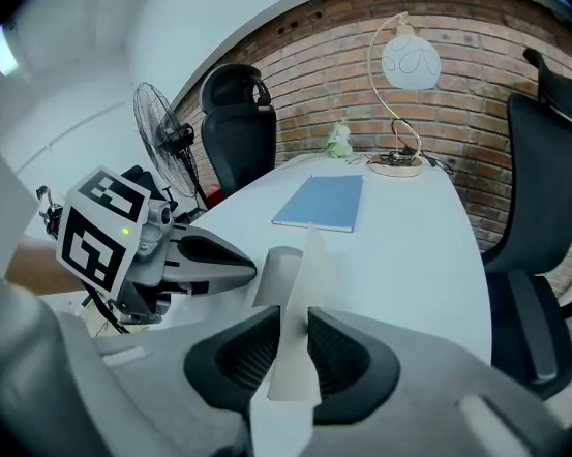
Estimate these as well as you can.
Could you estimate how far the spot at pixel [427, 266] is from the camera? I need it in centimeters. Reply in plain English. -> From the viewpoint of this photo, the spot at pixel [427, 266] is 15.0 cm away.
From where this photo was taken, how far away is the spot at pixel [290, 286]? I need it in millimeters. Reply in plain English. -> Relative to the camera, the spot at pixel [290, 286] sits at a depth of 187 mm.
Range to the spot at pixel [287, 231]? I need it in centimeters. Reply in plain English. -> The estimated depth of the spot at pixel [287, 231] from the camera is 28.0 cm.
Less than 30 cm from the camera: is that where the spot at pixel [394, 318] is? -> yep
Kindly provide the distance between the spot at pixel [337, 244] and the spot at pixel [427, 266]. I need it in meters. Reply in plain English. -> The estimated distance from the spot at pixel [427, 266] to the spot at pixel [337, 244] is 0.125 m.
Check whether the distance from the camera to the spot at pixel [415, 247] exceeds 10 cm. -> yep
